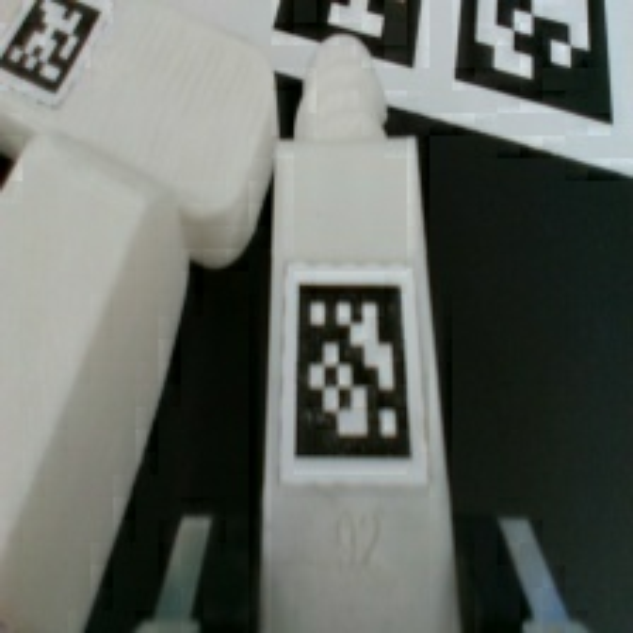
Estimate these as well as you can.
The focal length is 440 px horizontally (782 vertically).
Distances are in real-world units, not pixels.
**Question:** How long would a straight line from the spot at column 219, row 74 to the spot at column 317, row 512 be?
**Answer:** 0.071 m.

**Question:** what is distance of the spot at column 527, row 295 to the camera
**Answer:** 0.116 m.

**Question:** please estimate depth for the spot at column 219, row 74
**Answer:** 0.111 m.

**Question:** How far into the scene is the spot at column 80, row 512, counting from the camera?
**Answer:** 0.081 m.

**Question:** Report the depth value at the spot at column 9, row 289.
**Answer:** 0.081 m.

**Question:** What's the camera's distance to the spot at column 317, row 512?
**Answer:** 0.067 m.

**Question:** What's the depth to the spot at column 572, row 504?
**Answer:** 0.099 m.

